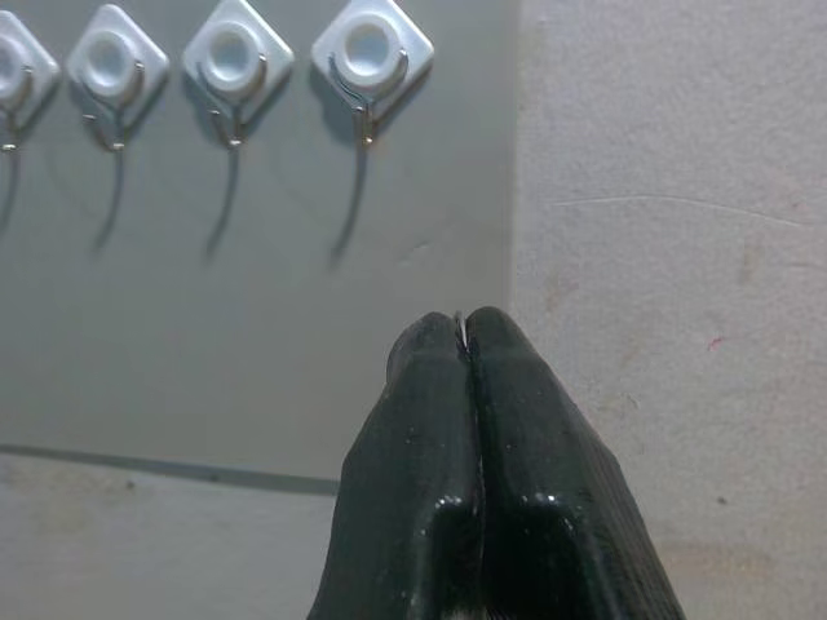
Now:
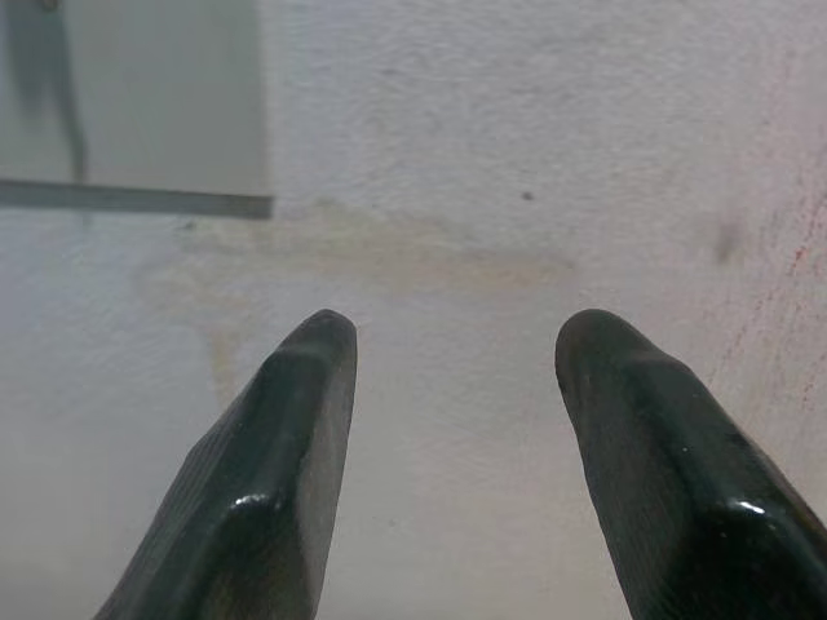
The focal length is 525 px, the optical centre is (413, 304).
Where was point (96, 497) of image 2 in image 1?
out of view
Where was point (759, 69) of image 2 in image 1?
out of view
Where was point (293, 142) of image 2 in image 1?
hidden
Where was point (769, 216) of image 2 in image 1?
out of view
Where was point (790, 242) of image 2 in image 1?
out of view
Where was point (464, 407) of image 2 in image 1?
out of view
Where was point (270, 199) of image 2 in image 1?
hidden
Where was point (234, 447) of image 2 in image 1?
on the gripper
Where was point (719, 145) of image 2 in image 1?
out of view
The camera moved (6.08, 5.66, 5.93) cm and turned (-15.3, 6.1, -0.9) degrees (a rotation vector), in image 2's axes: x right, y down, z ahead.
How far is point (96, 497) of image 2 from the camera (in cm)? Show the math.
Same point in image 1: out of view, so can't triangulate
Estimated depth ≈ 25.7 cm
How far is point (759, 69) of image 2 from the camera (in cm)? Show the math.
Same point in image 1: out of view, so can't triangulate
Estimated depth ≈ 15.2 cm
